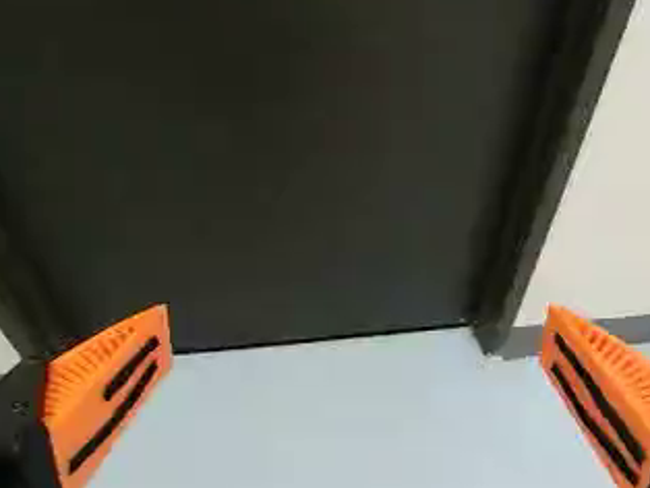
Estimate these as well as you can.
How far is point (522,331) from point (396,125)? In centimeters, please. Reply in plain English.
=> Around 58.9cm, point to point.
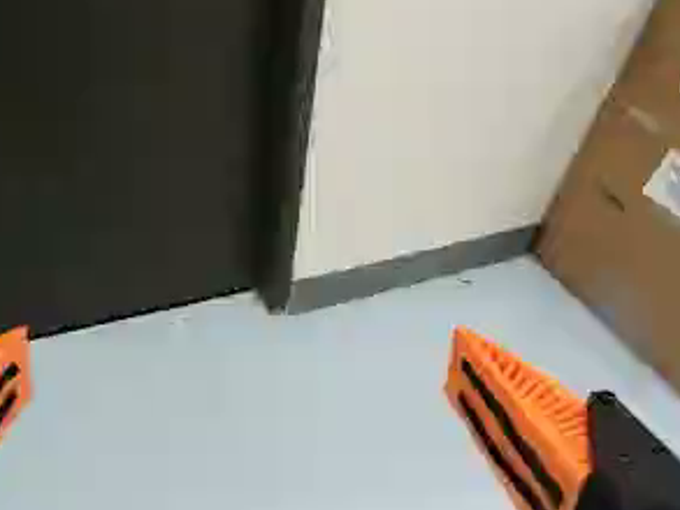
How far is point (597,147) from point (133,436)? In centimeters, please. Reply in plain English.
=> Around 106.8cm, point to point.
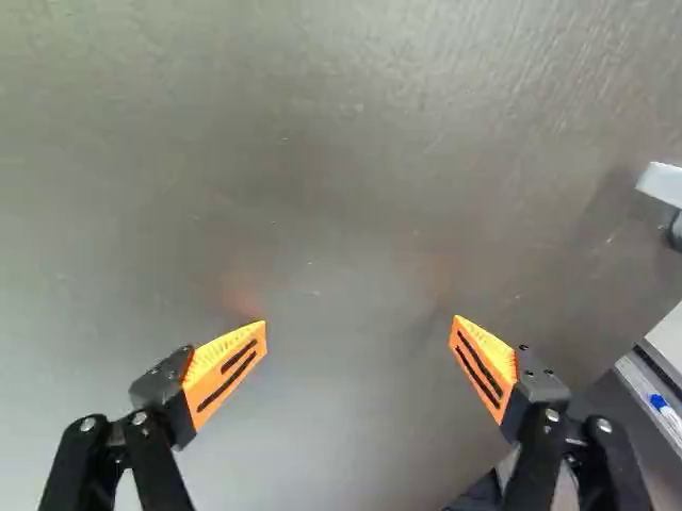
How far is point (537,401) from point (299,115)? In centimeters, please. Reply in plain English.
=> Around 16.2cm, point to point.
